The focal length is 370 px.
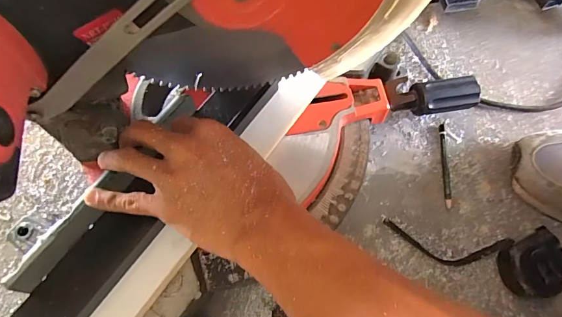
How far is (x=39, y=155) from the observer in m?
0.45

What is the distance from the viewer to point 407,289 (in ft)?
0.55

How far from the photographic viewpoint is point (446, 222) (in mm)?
425

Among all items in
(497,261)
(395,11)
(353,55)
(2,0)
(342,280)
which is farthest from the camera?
(497,261)

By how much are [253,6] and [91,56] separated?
0.11 metres

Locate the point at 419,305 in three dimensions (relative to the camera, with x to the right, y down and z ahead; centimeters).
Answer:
(6.0, 6.3, 15.8)

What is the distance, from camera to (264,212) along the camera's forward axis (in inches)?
9.35

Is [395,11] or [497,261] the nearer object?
[395,11]

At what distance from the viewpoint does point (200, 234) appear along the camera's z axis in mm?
255

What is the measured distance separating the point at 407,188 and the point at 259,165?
0.24 metres

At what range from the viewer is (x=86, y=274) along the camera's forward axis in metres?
0.31

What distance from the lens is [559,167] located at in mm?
400

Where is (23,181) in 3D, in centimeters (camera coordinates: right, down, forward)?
(-29.9, 2.7, 43.4)

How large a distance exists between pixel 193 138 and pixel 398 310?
17.0 cm

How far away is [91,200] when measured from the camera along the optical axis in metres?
0.29

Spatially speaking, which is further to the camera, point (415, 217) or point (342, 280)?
point (415, 217)

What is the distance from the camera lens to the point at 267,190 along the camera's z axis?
9.81 inches

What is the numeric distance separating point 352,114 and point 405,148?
0.11 metres

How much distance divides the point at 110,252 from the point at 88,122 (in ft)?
0.37

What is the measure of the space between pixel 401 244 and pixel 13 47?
0.39 m

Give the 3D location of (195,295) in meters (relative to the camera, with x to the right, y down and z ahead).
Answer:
(-0.075, 0.120, 0.324)

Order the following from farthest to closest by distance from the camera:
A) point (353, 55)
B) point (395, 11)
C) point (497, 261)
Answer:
point (497, 261) → point (353, 55) → point (395, 11)

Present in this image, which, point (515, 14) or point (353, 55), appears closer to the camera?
point (353, 55)
